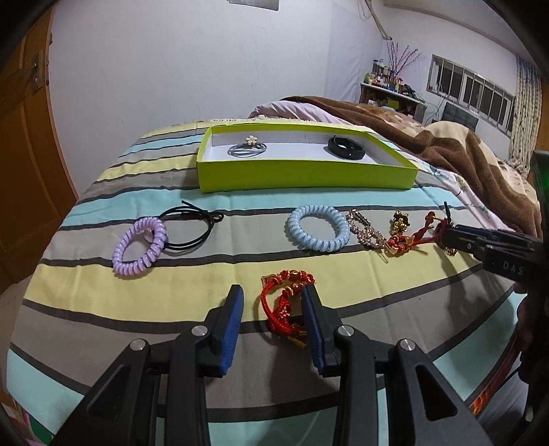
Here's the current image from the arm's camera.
| the spot at pixel (298, 75) z distance from camera | 1.326 meters |
| the spot at pixel (111, 199) distance to camera | 0.194 meters |
| lens-to-spot at pixel (115, 312) distance | 0.106 meters |
| the spot at pixel (432, 229) camera distance | 0.189 meters |
| the spot at pixel (361, 203) z-depth | 0.209 meters |
| the spot at pixel (113, 102) camera depth | 0.718 meters |
